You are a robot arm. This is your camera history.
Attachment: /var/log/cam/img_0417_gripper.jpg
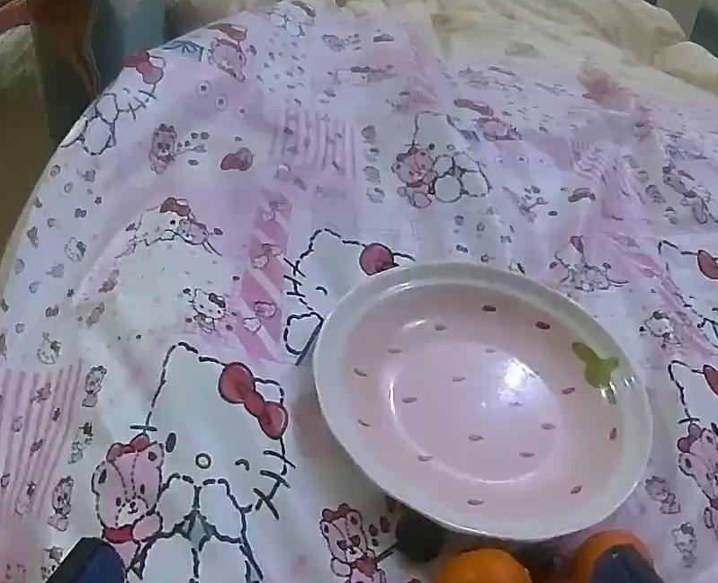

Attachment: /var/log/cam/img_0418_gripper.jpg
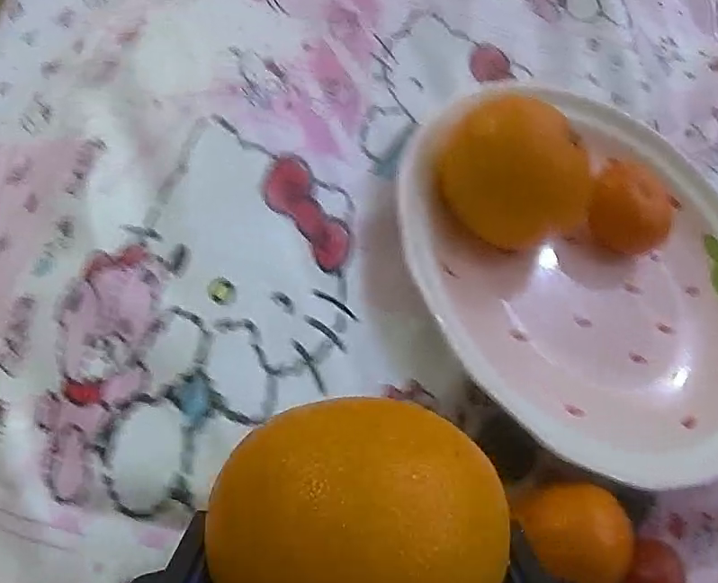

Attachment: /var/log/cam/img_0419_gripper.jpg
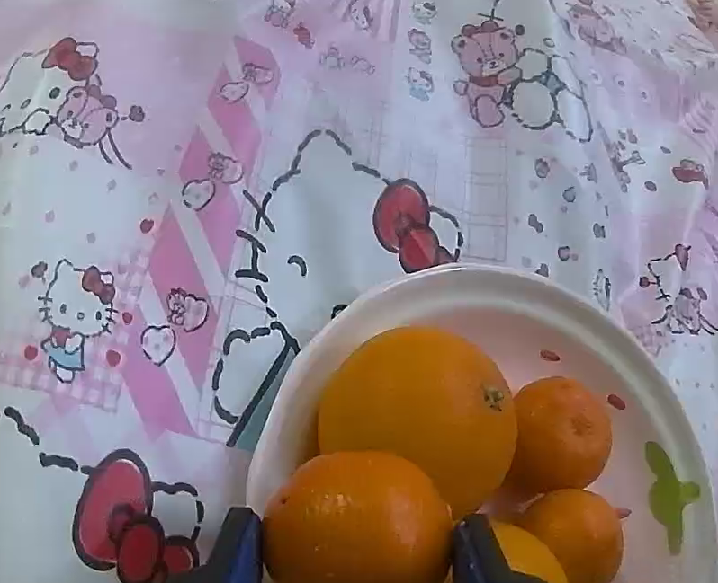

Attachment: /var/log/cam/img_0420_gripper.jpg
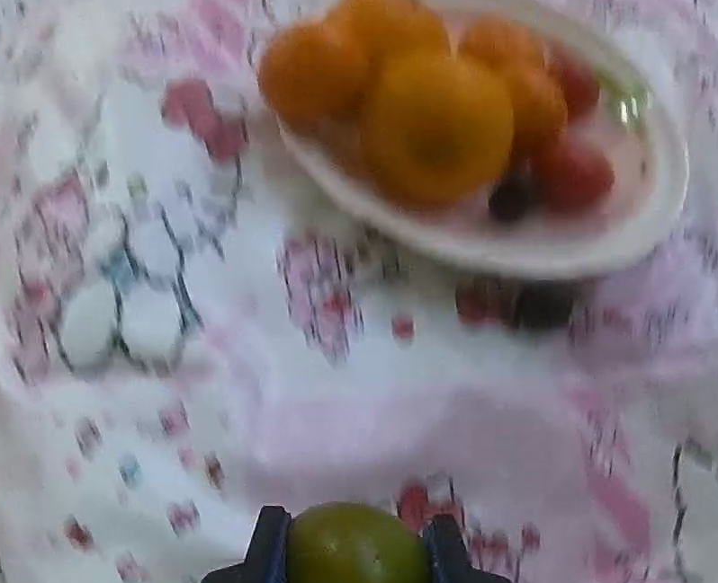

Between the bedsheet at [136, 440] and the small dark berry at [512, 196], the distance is 17cm.
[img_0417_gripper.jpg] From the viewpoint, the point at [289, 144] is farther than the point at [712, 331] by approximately 10cm.
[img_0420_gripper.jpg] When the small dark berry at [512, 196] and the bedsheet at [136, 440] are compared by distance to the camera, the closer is the bedsheet.
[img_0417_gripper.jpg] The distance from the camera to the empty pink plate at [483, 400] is 32cm.
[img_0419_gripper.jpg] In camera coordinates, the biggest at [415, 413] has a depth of 14cm.
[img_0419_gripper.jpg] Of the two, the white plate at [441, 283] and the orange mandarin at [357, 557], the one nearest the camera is the orange mandarin.
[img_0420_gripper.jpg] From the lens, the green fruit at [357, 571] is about 9cm away.
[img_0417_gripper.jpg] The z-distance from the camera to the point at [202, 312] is 31cm.
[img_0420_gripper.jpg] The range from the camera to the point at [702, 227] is 24cm.
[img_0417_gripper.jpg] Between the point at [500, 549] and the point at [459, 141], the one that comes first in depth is the point at [500, 549].
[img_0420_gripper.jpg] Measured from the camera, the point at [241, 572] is 9cm away.
